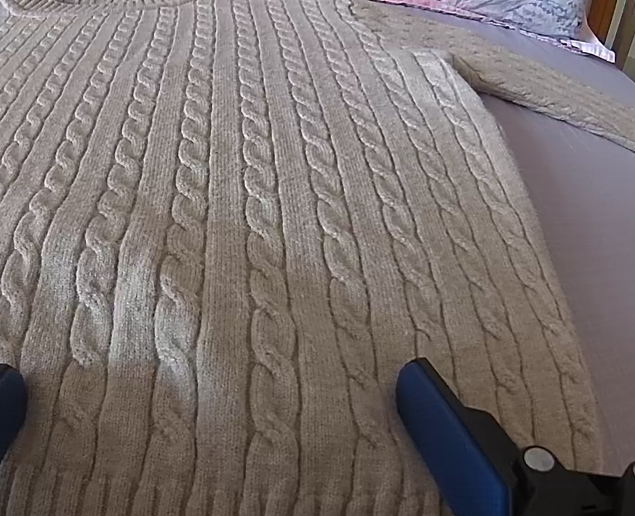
distance camera to point (332, 148):
20 cm.
point (186, 356) z distance from camera:
12 cm.
point (240, 441) observed depth:
10 cm.
camera depth of point (466, 329):
14 cm.
farthest of point (432, 37) and point (291, 483):
Point (432, 37).
camera range to point (356, 349):
13 cm.
